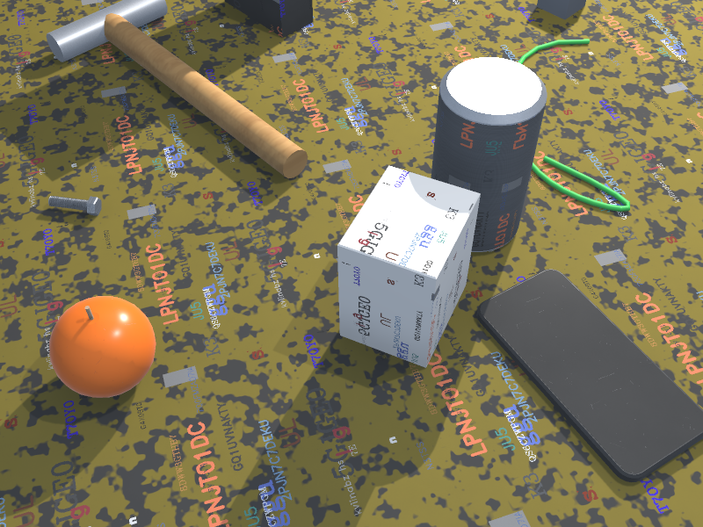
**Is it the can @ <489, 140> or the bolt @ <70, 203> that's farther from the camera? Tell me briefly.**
The bolt sits farther back.

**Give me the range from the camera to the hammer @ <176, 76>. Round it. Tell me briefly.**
The hammer @ <176, 76> sits about 67cm away.

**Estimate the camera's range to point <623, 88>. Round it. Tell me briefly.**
69cm, roughly.

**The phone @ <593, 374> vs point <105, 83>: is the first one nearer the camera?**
Yep.

